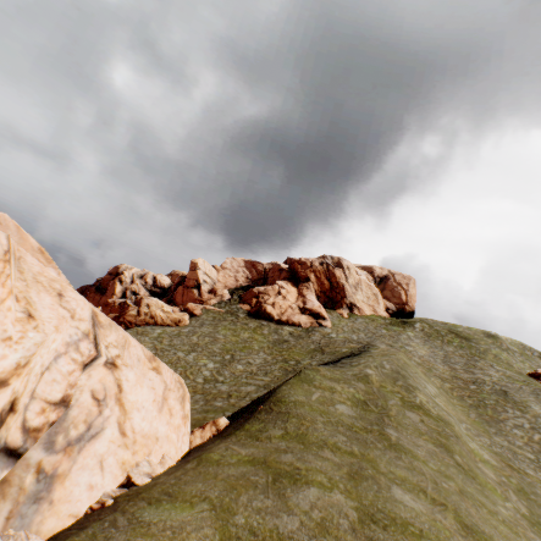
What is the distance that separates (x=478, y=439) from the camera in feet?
83.7

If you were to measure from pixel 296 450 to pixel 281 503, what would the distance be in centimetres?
396

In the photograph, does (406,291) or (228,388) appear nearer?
(228,388)

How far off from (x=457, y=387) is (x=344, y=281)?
1230 inches

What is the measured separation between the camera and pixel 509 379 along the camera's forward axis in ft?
150

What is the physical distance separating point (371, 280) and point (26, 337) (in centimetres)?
6895

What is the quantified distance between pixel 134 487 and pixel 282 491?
4.96 meters

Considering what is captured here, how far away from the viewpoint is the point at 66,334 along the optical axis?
11.5 m

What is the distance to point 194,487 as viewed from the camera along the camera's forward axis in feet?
41.2

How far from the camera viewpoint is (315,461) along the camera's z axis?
14.7 metres

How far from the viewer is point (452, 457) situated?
19.4 m

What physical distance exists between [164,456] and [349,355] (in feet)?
82.4

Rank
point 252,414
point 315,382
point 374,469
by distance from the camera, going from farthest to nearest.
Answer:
point 315,382 → point 252,414 → point 374,469

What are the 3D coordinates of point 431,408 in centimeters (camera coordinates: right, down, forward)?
(1037, 892, 2459)

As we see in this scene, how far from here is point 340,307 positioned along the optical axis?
66.1 metres

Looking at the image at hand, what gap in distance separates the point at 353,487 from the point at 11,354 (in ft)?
37.0

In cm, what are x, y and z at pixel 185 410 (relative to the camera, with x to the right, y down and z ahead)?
(-425, 716, 1993)

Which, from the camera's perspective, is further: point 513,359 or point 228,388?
point 513,359

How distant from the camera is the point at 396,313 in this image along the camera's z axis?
71.1 metres

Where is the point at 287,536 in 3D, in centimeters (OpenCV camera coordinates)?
(50, 735, 1075)

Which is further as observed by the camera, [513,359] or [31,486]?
[513,359]

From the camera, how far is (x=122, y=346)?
1598cm

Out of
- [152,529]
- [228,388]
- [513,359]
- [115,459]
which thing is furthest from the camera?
[513,359]
